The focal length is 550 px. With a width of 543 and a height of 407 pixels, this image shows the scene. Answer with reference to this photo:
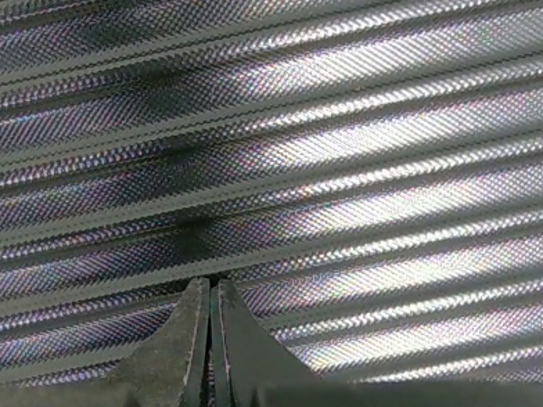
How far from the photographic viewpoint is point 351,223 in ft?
0.496

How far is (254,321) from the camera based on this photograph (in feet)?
0.353

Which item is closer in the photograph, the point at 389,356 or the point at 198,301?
the point at 198,301

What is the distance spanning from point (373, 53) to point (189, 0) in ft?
0.158

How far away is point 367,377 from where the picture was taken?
161 mm

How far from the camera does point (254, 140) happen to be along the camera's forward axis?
0.143 meters

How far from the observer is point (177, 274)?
14.9cm

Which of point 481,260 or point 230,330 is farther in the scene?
point 481,260

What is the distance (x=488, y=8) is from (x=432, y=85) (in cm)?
2.2

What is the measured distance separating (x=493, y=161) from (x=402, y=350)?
0.059 meters

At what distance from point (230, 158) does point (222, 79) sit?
0.020 metres

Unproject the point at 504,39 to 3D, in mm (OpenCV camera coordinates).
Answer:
(59, -42, 144)

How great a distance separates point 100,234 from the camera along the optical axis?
0.144m

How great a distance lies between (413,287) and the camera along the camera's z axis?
0.157 m

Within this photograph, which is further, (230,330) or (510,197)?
(510,197)

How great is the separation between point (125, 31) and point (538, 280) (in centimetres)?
13.2

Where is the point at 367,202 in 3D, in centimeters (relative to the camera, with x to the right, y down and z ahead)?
(2.6, 0.0, 15.0)

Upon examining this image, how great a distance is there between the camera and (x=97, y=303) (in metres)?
0.149

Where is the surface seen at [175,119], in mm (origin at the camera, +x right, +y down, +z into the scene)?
(-25, -22, 139)

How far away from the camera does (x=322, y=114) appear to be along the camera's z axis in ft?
0.470

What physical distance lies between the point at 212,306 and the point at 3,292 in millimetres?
64
